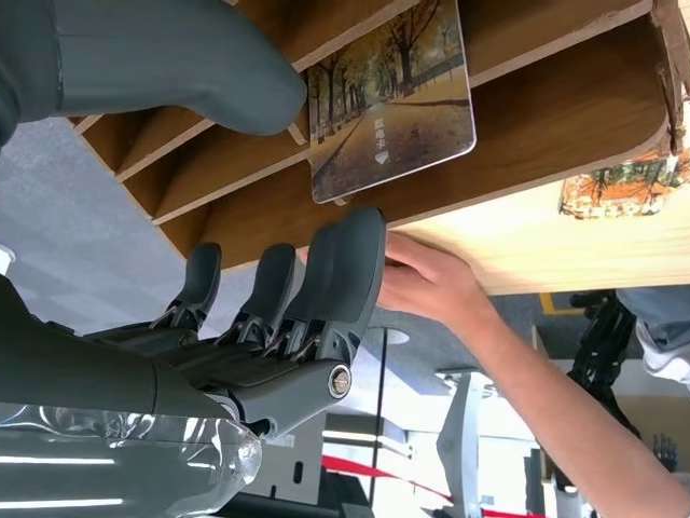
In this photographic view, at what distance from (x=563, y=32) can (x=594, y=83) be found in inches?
1.05

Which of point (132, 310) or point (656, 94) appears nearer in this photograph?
point (656, 94)

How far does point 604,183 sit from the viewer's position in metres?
0.321

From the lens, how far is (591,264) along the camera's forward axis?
412 mm

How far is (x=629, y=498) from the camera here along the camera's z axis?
46.5 centimetres

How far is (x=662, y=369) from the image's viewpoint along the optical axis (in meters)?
0.753

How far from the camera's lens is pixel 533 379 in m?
0.447

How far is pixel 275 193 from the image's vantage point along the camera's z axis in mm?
204

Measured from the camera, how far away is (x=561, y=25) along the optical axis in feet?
0.370

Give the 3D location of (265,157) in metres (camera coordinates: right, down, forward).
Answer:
(-0.029, -0.036, 0.164)

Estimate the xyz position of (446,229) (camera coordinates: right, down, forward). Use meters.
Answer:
(0.082, -0.024, 0.389)

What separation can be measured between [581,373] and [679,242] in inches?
52.60

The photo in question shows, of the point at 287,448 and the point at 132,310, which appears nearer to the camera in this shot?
the point at 287,448

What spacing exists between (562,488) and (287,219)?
1.404 meters

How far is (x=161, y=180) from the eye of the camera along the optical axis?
0.204 metres

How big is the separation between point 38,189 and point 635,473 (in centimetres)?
165.1

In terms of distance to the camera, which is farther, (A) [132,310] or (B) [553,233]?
(A) [132,310]

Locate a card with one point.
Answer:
(388, 93)
